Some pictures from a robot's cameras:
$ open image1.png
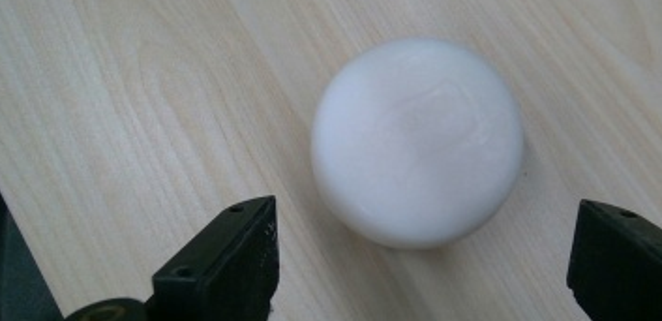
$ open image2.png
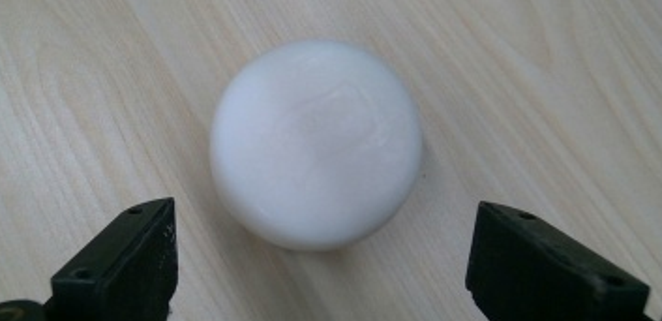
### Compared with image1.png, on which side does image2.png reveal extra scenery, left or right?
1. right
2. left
1.

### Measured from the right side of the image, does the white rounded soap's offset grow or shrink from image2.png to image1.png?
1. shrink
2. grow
1.

